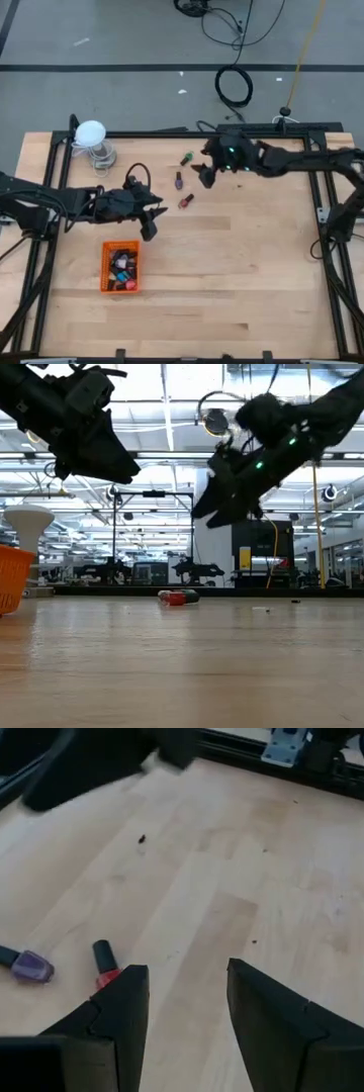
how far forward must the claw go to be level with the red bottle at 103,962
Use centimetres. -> Something like 14.5cm.
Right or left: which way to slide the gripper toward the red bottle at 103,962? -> That's left.
